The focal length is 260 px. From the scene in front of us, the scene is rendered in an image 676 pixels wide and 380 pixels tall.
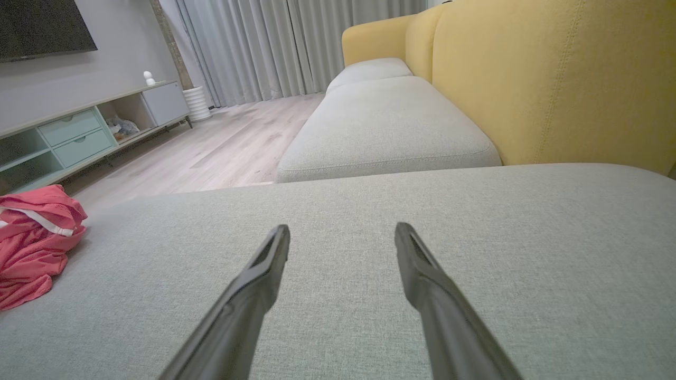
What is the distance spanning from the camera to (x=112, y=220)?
1.614 ft

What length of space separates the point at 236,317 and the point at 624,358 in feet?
0.863

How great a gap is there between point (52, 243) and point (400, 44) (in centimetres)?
281.1

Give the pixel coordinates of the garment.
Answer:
[31, 237]

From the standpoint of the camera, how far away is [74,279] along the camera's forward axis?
13.51 inches

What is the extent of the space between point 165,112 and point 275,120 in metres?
1.066

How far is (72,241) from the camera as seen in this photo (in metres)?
0.396

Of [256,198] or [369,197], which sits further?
[256,198]

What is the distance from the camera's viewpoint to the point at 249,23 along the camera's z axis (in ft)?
10.510

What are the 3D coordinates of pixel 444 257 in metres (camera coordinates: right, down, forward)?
(0.109, 0.047, 0.267)

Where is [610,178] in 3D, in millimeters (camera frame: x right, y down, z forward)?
(394, -49, 361)

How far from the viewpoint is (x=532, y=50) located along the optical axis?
0.489m

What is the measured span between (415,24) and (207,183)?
179.2 centimetres

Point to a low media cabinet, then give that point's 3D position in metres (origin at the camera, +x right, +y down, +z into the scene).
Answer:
[79, 132], at (-1.822, -0.558, 1.763)

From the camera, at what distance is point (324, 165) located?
25.06 inches

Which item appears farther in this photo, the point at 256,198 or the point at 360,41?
the point at 360,41

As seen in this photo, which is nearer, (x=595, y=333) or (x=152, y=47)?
(x=595, y=333)

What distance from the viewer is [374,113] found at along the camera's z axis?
0.821 meters

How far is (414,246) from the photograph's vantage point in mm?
95
